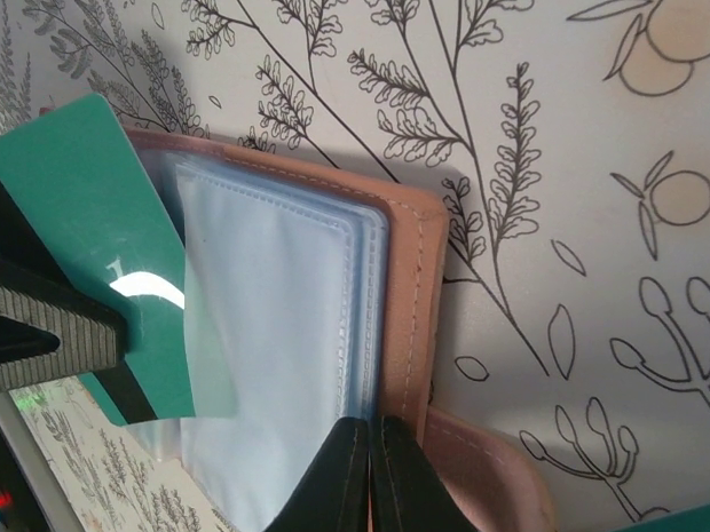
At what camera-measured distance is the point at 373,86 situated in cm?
8.5

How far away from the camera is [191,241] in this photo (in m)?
0.123

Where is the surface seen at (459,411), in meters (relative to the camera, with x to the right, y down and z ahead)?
(0.019, 0.026, 0.089)

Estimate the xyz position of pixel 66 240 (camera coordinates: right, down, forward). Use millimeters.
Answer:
(-73, -6, 125)

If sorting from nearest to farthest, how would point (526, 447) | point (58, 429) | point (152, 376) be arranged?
1. point (526, 447)
2. point (152, 376)
3. point (58, 429)

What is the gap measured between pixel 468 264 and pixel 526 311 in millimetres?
12

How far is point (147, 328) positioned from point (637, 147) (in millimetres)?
123

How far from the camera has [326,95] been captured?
9.2cm

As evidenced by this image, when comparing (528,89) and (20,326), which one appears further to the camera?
(20,326)

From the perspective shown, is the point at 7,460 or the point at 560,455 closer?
the point at 560,455

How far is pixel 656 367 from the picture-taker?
65 mm

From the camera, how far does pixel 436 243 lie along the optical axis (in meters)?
0.080

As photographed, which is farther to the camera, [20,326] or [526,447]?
[20,326]

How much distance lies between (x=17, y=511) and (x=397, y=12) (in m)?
0.389

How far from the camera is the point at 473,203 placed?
7.8 cm

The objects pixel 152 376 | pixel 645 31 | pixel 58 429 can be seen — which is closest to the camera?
pixel 645 31

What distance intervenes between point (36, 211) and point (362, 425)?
0.317 feet

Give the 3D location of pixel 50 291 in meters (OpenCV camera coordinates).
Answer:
(-0.077, 0.006, 0.126)

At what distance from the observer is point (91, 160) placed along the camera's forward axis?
116 millimetres

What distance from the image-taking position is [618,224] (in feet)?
0.212

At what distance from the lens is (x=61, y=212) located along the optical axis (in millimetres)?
122

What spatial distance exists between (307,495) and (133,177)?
8.7cm

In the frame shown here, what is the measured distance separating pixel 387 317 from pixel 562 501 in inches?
1.64
